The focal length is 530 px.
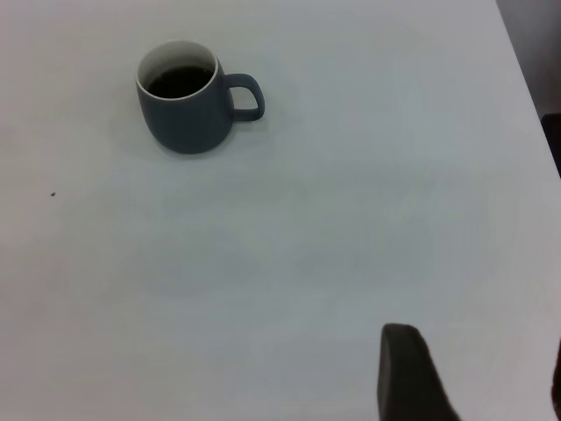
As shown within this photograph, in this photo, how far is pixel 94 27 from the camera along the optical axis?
681mm

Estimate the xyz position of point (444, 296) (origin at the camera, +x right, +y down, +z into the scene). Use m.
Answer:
(0.154, 0.074, 0.488)

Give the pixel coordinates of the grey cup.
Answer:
(186,110)

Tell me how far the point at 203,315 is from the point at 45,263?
6.56 inches

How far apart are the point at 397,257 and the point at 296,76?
0.25 meters

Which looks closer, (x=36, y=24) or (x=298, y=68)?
(x=298, y=68)

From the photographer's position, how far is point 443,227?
0.52 m

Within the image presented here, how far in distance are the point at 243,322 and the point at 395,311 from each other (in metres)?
0.14

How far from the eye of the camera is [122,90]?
62.6cm

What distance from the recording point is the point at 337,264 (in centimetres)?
50.7

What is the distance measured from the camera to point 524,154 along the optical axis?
22.09 inches

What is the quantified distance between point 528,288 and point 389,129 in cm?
21.4

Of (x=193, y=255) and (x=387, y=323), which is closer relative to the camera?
(x=387, y=323)

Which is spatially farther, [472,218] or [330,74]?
[330,74]

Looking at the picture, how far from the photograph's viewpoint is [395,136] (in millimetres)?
579

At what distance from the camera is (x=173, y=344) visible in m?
0.47

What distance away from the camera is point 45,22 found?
689mm

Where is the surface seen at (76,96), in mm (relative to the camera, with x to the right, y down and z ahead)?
(-231, -138, 625)
